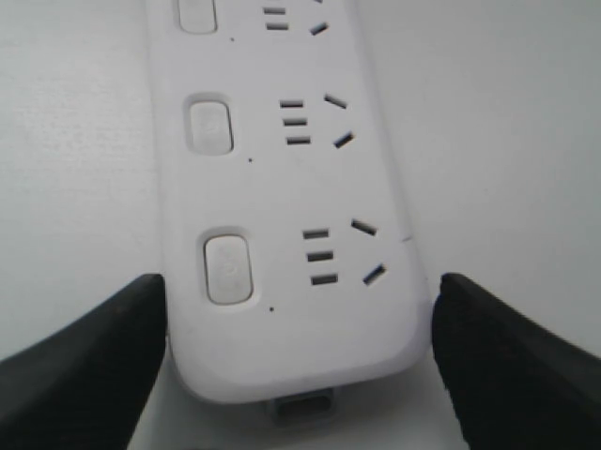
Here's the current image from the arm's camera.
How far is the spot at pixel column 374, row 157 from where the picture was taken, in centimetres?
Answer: 13.2 centimetres.
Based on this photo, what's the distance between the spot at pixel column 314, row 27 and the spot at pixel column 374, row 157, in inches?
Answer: 1.8 inches.
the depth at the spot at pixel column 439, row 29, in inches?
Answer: 8.1 inches.
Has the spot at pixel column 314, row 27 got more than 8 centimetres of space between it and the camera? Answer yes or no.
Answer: Yes.
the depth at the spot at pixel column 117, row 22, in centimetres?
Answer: 17.3 centimetres.
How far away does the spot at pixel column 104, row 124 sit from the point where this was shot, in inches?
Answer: 6.2 inches.
